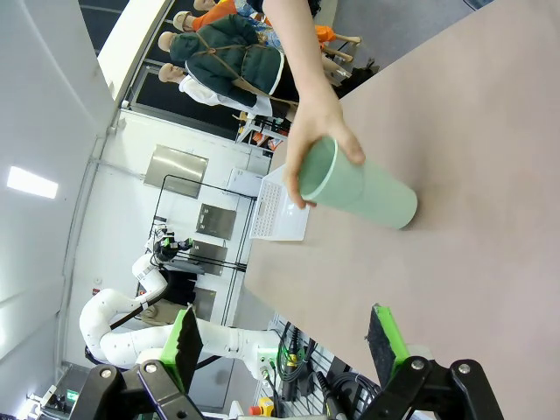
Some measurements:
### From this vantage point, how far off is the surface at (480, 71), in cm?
35.6

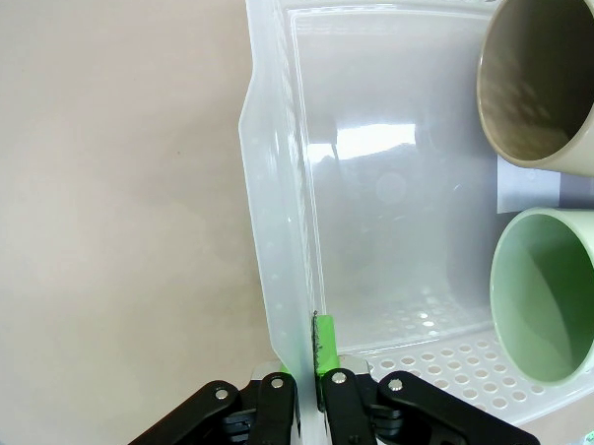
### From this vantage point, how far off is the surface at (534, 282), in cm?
17.5

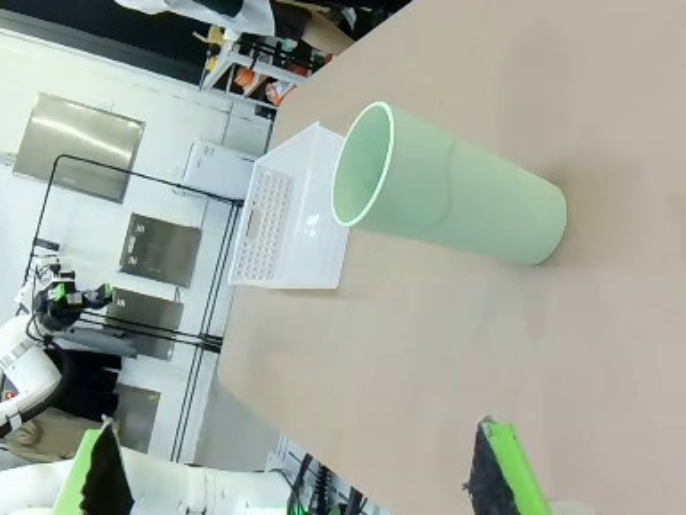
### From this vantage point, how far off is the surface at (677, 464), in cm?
32.1

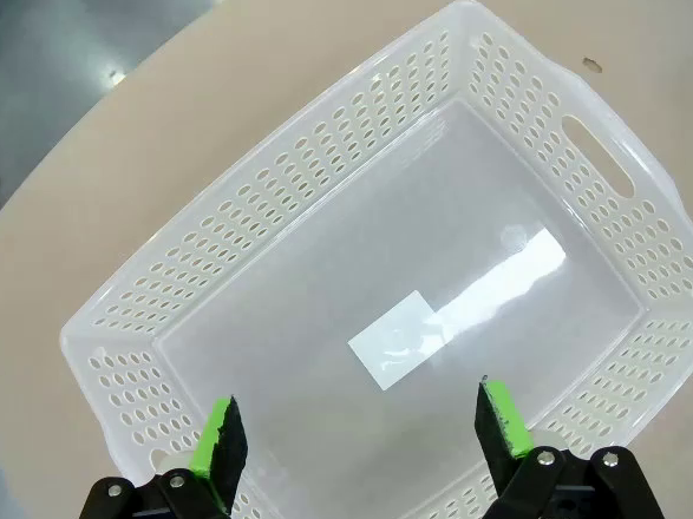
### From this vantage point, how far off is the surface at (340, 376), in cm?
24.0

